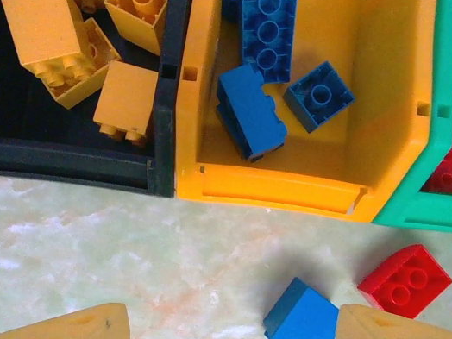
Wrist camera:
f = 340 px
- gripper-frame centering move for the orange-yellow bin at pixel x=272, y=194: right by 22 mm; down by 24 mm
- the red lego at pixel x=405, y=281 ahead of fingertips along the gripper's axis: 96 mm
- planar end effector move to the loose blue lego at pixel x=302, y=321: right by 41 mm; down by 92 mm
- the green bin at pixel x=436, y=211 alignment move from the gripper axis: right by 120 mm; down by 34 mm
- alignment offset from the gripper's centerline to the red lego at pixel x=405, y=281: right by 112 mm; down by 83 mm
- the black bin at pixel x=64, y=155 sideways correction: left by 94 mm
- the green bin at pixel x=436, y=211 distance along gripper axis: 102 mm
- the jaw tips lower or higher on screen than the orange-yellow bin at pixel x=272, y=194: lower
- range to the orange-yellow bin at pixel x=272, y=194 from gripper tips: 109 mm
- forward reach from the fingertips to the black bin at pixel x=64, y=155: 102 mm
